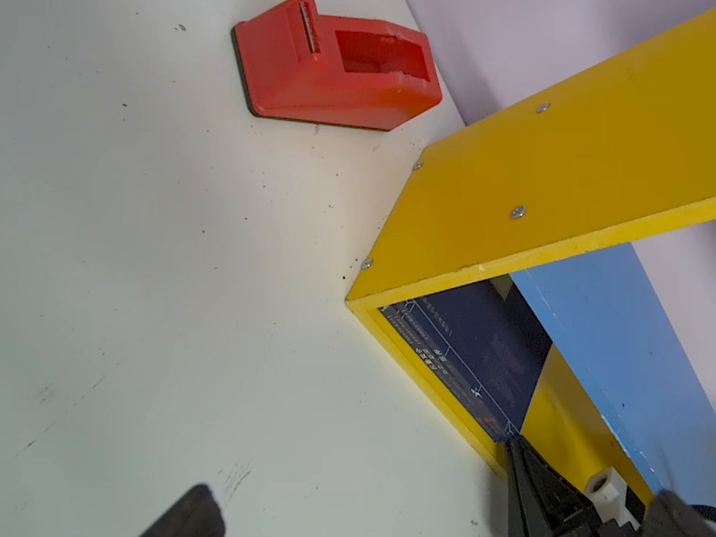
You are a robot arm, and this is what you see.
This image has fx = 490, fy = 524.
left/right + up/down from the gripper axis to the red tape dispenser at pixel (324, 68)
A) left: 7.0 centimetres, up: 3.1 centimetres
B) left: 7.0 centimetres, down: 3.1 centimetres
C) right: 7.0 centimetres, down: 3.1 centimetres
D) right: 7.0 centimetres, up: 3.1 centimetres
A
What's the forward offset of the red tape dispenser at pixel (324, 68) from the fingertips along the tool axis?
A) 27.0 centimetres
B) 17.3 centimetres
A
